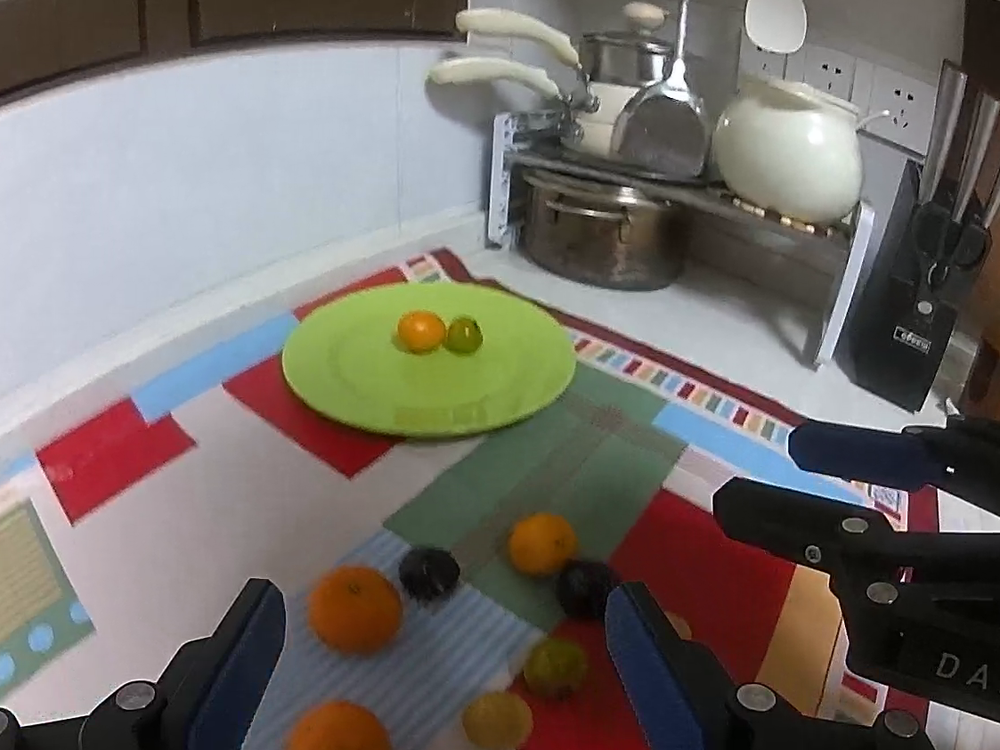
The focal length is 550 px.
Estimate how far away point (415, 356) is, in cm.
42.0
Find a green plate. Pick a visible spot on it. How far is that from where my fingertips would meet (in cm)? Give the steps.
Where the fingertips would meet: pixel (444, 588), depth ≈ 13.1 cm
Green plate: pixel (363, 394), depth ≈ 37.7 cm
Ahead = object depth - fingertip depth = 37.7 - 13.1 = 24.6 cm
Right of the fingertips ≈ -5.7 cm
Down from the fingertips ≈ -7.1 cm
Total distance = sqrt(ahead^2 + right^2 + down^2) = sqrt(24.6^2 + (-5.7)^2 + (-7.1)^2) = 26.2 cm
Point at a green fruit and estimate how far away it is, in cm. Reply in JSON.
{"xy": [463, 334], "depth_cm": 41.2}
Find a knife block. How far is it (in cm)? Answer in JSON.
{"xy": [906, 322], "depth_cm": 36.6}
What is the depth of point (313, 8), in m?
0.382
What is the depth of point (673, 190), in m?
0.443
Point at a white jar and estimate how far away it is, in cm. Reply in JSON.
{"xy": [788, 149], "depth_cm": 34.8}
